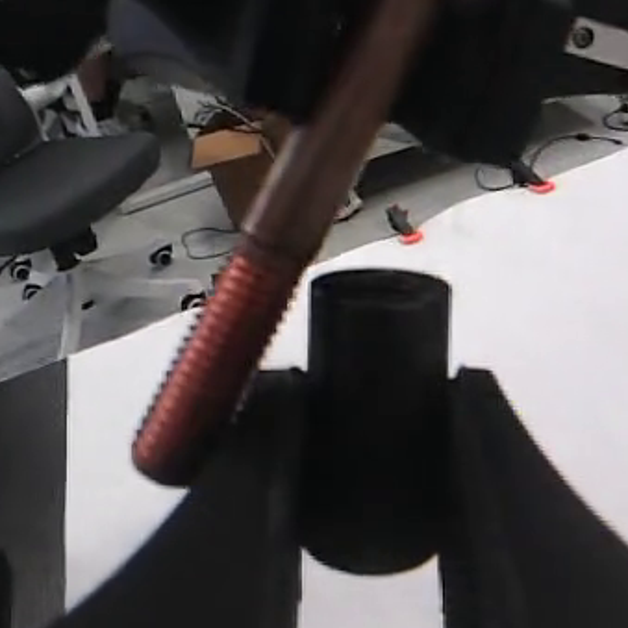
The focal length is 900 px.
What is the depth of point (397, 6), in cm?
11.1
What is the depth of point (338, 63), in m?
0.113
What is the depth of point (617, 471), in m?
0.481
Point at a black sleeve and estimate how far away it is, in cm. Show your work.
Position in the image: (380, 399)
Edges: (373, 269), (373, 575)
Size in pixels = 575 - 269 = 306 px
True size ≈ 3.7 cm
Depth = focal length × true size / size in pixels = 900 × 3.7 / 306 = 10.9 cm
